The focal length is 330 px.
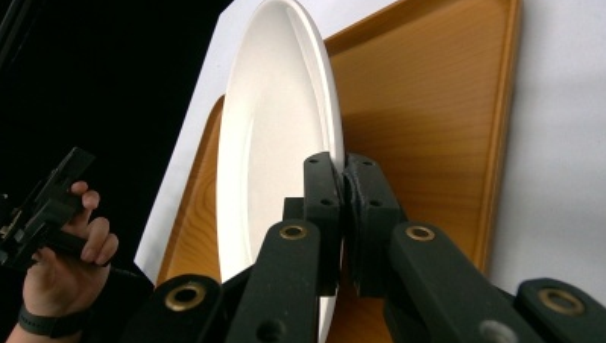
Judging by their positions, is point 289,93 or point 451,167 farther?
point 289,93

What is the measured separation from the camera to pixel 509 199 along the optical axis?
12.2 cm

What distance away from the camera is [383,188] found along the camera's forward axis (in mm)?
84

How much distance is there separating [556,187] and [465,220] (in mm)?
33

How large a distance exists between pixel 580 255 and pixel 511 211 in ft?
0.081

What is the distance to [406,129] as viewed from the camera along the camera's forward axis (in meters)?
0.171

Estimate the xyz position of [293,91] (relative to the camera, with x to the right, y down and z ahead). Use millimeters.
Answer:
(-5, -46, 190)

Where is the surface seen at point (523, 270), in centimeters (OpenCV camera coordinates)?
(7.6, 3.4, 11.2)

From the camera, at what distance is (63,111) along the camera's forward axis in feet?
3.533

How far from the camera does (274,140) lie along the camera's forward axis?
0.215m

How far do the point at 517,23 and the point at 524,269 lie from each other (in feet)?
0.312

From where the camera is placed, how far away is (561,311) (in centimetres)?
5.0

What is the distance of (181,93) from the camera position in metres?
1.237

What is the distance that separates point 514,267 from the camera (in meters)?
0.114

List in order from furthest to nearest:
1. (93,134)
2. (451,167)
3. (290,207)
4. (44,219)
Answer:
(93,134)
(44,219)
(451,167)
(290,207)

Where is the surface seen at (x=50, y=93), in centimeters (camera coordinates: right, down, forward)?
(-80.5, -25.0, 106.0)

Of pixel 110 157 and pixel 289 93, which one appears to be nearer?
pixel 289 93

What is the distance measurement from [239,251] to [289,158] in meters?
0.087

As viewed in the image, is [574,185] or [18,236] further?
[18,236]

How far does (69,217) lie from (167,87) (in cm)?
100.9

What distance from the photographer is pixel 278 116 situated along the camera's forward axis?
209mm

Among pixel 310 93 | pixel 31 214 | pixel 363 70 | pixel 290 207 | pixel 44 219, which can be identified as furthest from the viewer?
pixel 31 214

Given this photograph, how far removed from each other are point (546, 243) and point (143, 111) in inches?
50.54
